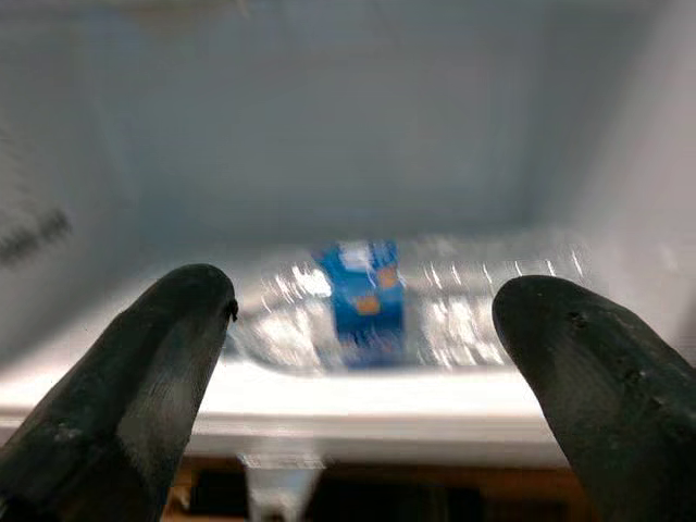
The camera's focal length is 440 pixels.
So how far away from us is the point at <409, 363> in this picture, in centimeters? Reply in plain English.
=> The camera is separated from the point at <409, 363> by 22.7 cm.
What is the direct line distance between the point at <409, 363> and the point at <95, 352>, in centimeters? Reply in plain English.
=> The estimated distance from the point at <95, 352> to the point at <409, 363> is 18.1 cm.
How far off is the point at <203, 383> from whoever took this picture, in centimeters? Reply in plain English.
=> Looking through the camera, the point at <203, 383> is about 8.4 cm away.
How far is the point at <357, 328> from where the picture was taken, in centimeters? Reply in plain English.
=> In this image, the depth of the point at <357, 328> is roughly 24.5 cm.
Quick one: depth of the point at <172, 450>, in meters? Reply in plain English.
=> Seen from the camera, the point at <172, 450> lies at a depth of 0.069 m.
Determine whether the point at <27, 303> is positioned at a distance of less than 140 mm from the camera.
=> no
